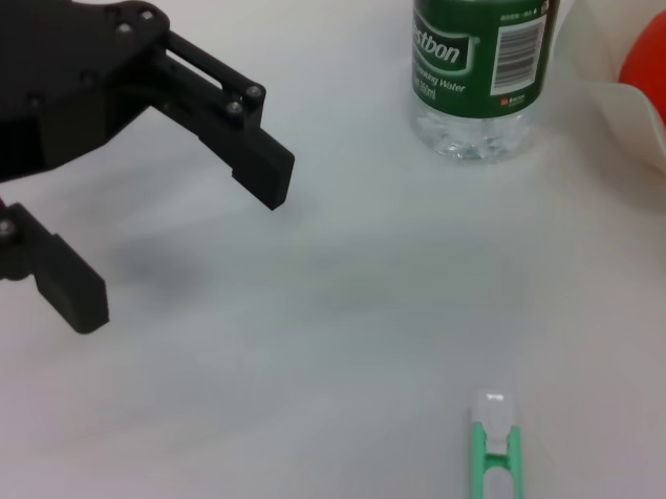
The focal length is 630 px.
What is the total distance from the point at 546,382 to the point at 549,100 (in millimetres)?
161

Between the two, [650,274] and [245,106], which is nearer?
[245,106]

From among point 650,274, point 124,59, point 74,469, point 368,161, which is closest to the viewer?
point 124,59

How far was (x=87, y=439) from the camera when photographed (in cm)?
22.2

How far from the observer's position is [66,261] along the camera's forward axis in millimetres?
160

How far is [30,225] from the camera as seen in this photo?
0.529 feet

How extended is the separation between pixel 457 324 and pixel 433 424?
4.2 cm

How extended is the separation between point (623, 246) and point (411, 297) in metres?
0.089

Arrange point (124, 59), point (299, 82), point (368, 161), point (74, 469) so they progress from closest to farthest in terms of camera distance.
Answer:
point (124, 59)
point (74, 469)
point (368, 161)
point (299, 82)

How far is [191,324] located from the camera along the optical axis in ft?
0.822

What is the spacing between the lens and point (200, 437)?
0.219 m

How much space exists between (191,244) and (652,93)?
0.205 m

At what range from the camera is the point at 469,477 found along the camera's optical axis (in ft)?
0.667

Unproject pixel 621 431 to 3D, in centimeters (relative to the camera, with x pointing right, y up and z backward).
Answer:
(9.5, -6.0, -20.9)

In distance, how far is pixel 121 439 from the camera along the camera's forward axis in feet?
0.726

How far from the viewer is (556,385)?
22.2 centimetres

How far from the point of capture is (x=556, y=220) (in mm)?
270

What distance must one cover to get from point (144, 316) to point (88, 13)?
0.388 ft

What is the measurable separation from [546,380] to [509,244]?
0.063 meters

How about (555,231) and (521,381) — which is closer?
(521,381)

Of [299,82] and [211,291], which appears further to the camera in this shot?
[299,82]

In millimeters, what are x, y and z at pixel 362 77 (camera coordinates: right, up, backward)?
(16, 94, -348)

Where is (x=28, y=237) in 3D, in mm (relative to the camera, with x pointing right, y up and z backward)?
(-76, 3, -160)
